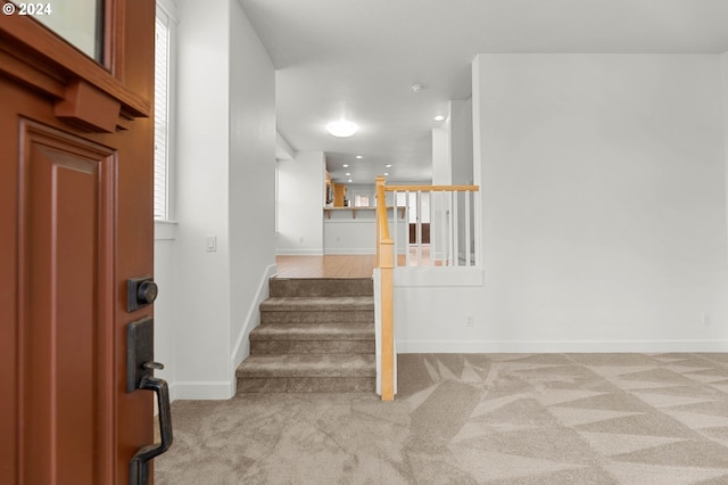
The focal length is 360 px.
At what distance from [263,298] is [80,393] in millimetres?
2839

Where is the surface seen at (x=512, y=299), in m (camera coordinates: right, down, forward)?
(1.46, 0.57, 3.51)

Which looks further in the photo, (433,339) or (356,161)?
(356,161)

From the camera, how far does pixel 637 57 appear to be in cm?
354

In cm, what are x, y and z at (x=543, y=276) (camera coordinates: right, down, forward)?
(177, 33, 351)

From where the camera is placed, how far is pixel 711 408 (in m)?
2.33

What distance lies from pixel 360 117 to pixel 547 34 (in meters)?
2.83

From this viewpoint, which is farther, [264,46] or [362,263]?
[362,263]

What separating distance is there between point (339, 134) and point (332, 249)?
303cm

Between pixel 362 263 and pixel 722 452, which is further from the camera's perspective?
pixel 362 263

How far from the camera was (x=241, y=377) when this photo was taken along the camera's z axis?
2596 millimetres

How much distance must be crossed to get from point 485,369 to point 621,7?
10.3ft

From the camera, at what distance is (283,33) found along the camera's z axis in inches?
125

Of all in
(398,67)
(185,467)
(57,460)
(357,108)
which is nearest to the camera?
(57,460)

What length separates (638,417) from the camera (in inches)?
86.4

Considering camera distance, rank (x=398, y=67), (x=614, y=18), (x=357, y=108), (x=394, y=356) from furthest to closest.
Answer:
(x=357, y=108), (x=398, y=67), (x=614, y=18), (x=394, y=356)

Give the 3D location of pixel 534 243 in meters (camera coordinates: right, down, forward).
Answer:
(1.68, 0.01, 3.52)

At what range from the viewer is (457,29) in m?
3.15

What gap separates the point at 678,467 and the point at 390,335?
1594 mm

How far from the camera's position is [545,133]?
11.6 feet

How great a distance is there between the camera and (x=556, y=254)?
11.5 ft

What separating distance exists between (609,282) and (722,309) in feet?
3.75

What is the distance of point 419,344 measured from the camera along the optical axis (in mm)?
3484
